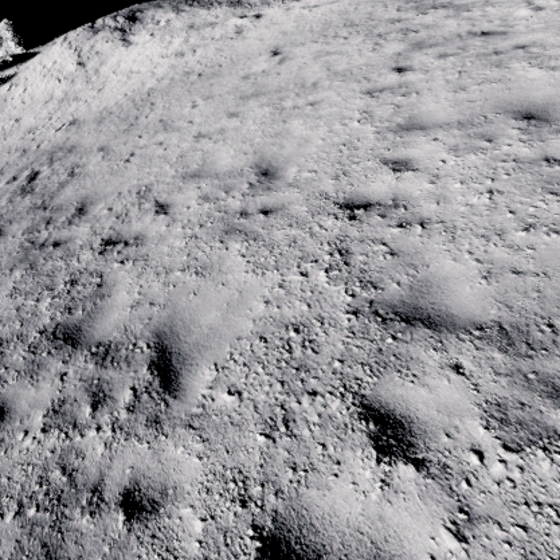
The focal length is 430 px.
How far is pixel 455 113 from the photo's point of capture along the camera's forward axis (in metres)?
6.66

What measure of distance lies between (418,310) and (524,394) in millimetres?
1166

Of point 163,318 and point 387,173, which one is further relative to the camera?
point 387,173

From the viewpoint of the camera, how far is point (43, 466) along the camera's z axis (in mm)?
3986

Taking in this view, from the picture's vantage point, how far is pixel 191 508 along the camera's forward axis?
3215mm

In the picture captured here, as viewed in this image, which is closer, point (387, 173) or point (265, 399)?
point (265, 399)

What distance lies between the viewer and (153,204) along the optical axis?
7.95 meters

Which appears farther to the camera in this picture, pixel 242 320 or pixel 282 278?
pixel 282 278

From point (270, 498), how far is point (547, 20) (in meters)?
9.95

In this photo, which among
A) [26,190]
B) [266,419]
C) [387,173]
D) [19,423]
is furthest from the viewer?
[26,190]

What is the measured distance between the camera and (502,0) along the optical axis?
10.00 m

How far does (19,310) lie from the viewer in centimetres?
641

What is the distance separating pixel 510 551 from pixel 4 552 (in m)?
3.60

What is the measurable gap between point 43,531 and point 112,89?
19.2 meters

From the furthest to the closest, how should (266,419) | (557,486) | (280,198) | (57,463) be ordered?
1. (280,198)
2. (57,463)
3. (266,419)
4. (557,486)

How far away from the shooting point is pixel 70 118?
17.3m

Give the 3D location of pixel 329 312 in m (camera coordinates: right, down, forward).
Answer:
(0.51, 0.32, 4.30)

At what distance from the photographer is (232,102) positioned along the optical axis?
11.5 m

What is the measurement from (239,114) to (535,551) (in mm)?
10127

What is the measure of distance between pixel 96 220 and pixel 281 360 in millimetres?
5748

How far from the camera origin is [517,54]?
7.48 m

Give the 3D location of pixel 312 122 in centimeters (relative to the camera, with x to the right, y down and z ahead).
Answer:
(66, -312, 846)

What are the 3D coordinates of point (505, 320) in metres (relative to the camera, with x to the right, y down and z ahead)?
(1.91, 0.34, 3.53)
